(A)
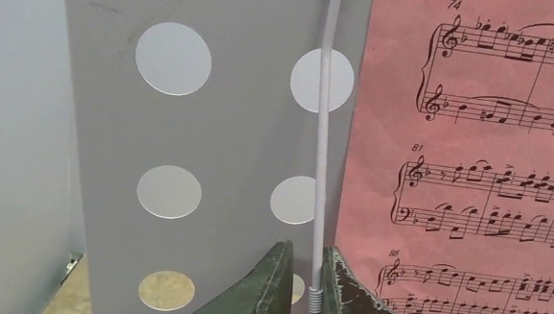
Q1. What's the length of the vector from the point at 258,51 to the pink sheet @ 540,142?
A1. 10.1 cm

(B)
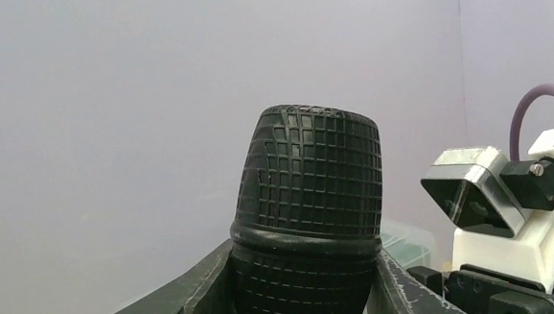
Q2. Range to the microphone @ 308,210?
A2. 9.1 cm

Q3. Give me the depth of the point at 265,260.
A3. 9.4 cm

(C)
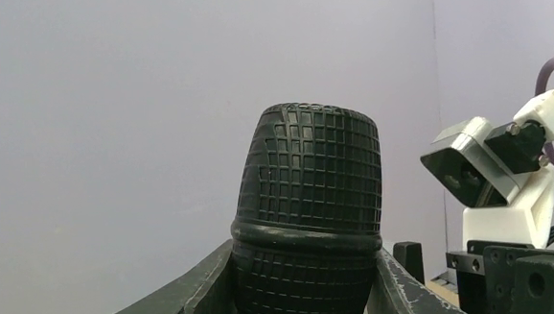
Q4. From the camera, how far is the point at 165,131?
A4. 63.2 cm

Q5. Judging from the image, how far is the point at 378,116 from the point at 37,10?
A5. 54.5 cm

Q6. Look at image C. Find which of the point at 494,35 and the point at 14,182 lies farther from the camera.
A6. the point at 494,35

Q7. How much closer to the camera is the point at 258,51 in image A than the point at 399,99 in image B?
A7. 63.7 cm

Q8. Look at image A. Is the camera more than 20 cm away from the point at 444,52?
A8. no

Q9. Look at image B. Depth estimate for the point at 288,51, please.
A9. 67.8 cm

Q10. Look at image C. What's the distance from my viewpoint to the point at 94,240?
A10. 60.8 cm

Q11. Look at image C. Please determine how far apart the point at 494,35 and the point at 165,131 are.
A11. 56.6 cm

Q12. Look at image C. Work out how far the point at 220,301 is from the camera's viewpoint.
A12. 10.4 cm

